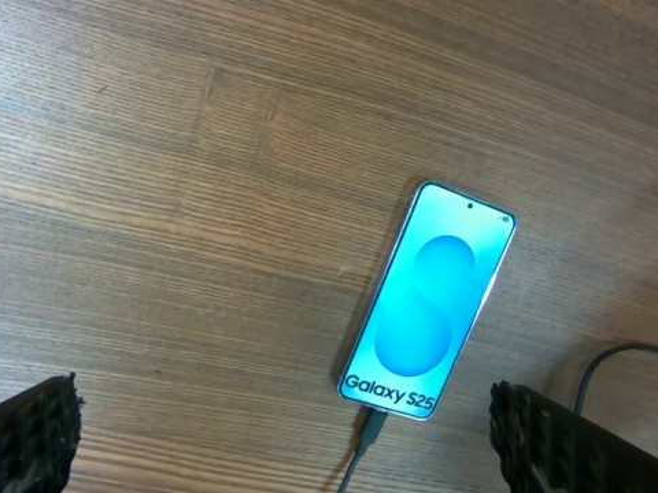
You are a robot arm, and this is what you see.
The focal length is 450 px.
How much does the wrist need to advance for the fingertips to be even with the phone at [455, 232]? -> 17.9 centimetres.
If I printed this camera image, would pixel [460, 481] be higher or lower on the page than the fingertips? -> Lower.
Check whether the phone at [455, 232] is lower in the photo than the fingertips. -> No.
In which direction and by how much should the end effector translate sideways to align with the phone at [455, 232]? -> Right by 10.0 centimetres.
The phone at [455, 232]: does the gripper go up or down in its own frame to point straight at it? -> Down.
